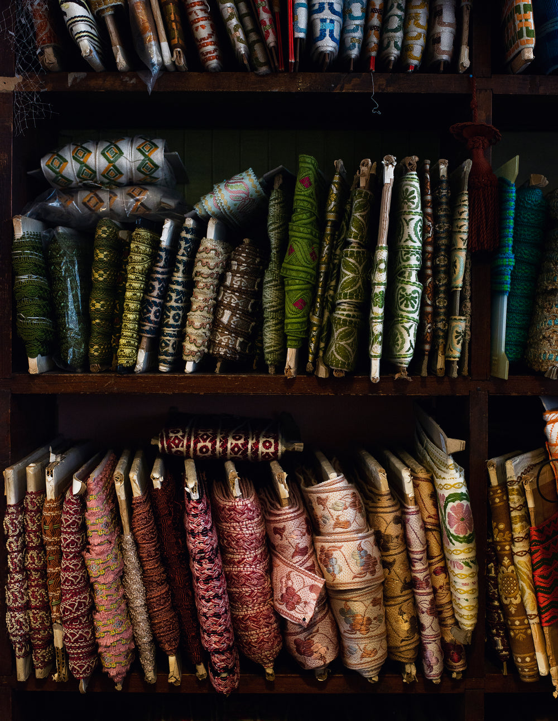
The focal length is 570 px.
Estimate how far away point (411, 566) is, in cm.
89.1
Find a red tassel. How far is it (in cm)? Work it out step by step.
Location: (480, 182)
Edge pixels: (473, 78), (486, 249)
Size in the image = √((486 − 473)² + (249 − 78)²) = 171 px
Real size ≈ 25.6 cm
Depth = focal length × real size / size in the image = 570 × 25.6 / 171 = 85.3 cm
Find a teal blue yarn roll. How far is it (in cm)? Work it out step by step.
Location: (524, 267)
Edge pixels: (514, 360), (533, 187)
Size in the image = √((533 − 514)² + (360 − 187)²) = 174 px
Real size ≈ 27.5 cm
Depth = focal length × real size / size in the image = 570 × 27.5 / 174 = 90.1 cm
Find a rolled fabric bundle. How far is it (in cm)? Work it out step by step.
Location: (106, 572)
Edge pixels: (106, 453), (118, 688)
Size in the image = √((118 − 106)² + (688 − 453)²) = 235 px
Real size ≈ 36.7 cm
Depth = focal length × real size / size in the image = 570 × 36.7 / 235 = 89.0 cm
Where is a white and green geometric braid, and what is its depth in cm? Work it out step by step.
Location: (379, 272)
Edge pixels: (373, 382), (388, 155)
Size in the image = √((388 − 373)² + (382 − 155)²) = 227 px
Real size ≈ 33.3 cm
Depth = focal length × real size / size in the image = 570 × 33.3 / 227 = 83.6 cm
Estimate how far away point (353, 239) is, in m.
0.84
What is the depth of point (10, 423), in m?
0.91
